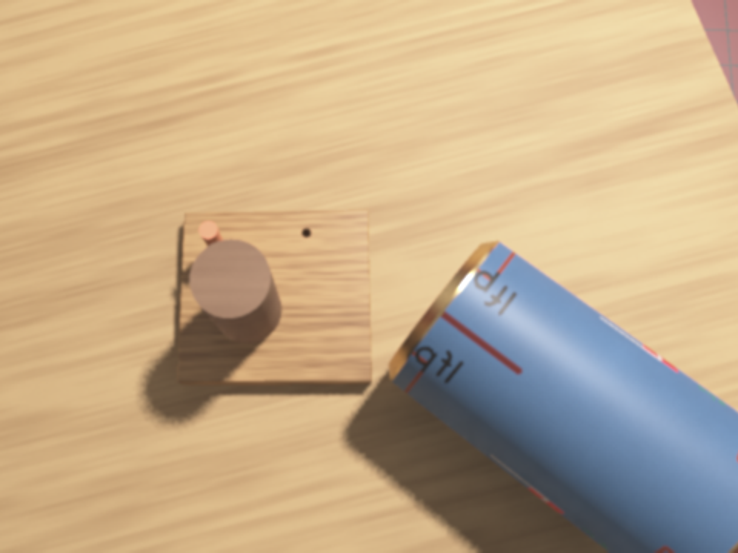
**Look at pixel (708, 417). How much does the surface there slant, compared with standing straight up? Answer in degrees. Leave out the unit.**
57

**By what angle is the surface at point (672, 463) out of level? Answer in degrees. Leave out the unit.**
5

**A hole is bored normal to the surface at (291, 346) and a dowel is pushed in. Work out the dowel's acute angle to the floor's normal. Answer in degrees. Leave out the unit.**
0

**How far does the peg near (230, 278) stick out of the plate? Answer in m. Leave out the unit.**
0.05

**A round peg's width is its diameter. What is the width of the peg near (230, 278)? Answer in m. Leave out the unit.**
0.03

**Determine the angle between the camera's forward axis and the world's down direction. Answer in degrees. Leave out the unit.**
15

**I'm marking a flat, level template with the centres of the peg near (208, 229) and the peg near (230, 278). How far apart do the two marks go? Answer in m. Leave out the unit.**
0.03

